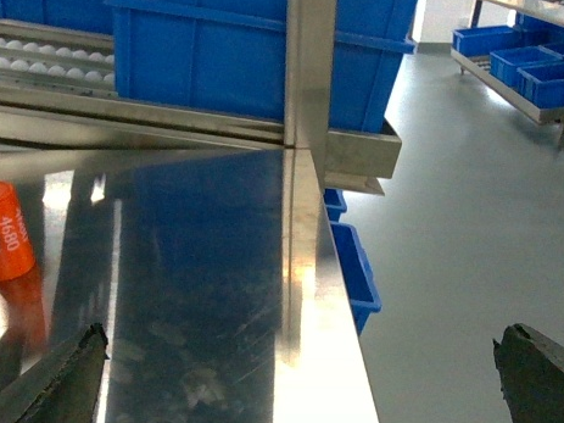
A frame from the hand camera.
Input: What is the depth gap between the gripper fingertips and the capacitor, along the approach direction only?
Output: 29.7 cm
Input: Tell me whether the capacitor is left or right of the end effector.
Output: left
